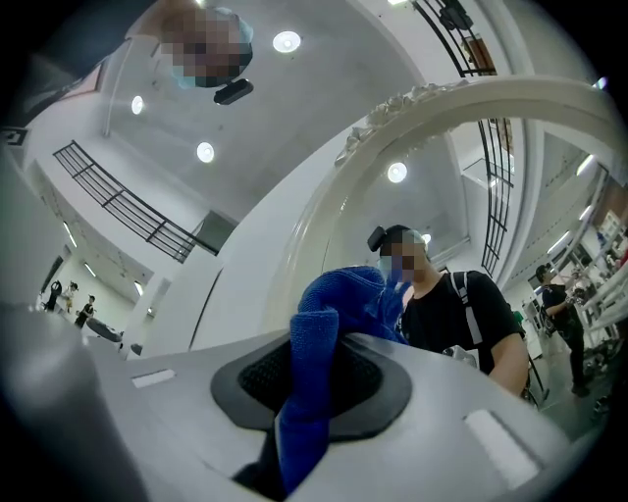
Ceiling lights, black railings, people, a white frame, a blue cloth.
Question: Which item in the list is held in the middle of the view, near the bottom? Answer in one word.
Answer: Cloth

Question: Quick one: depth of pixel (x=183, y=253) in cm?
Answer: Its depth is about 304 cm.

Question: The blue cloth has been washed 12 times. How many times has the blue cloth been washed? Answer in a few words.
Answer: 12 times

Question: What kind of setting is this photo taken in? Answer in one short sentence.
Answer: It is a large indoor space with white walls and a high ceiling.

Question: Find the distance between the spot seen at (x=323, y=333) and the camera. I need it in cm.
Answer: Somewhere near 8 cm.

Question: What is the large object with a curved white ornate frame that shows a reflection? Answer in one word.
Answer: Mirror

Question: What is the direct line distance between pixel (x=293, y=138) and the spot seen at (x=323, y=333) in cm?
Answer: 402 cm or so.

